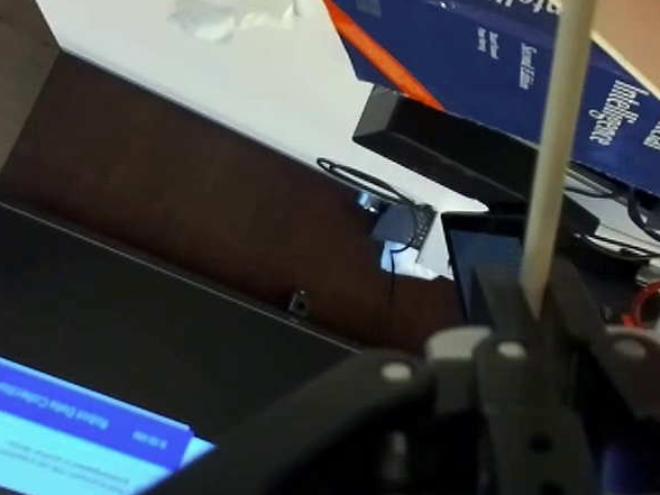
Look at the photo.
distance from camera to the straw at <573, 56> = 142 millimeters
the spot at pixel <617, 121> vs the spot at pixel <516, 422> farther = the spot at pixel <617, 121>
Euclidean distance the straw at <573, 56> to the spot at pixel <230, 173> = 1546 millimeters
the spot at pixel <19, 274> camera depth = 1474 millimeters
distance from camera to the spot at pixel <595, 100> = 399 millimeters
